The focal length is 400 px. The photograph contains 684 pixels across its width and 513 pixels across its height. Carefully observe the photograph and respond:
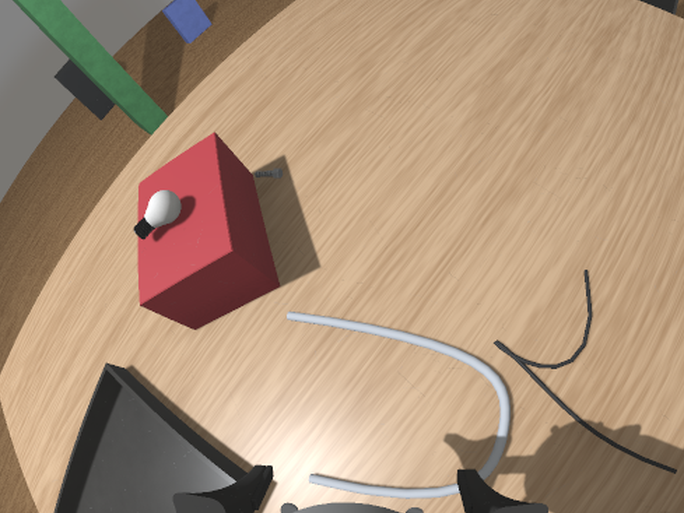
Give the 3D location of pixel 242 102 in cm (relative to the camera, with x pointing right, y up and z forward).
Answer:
(-12.5, 19.0, 46.1)

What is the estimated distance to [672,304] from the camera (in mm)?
209

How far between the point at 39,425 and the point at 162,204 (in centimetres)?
36.5

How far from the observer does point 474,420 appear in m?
0.230

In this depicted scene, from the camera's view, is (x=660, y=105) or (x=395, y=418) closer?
(x=395, y=418)

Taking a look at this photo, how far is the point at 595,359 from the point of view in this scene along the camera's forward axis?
217 millimetres

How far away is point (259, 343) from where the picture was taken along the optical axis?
1.014ft

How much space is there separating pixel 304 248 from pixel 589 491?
0.281m

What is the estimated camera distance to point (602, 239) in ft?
0.811

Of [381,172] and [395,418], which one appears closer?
[395,418]

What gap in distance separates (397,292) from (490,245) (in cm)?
7.6

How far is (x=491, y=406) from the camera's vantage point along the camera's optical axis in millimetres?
230

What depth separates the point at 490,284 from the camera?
0.265 metres

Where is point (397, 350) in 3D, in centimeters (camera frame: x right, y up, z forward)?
(3.8, -6.5, 26.8)

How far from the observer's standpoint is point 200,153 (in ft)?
1.072

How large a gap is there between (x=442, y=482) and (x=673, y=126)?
1.175ft

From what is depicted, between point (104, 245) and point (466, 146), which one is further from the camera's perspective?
point (104, 245)
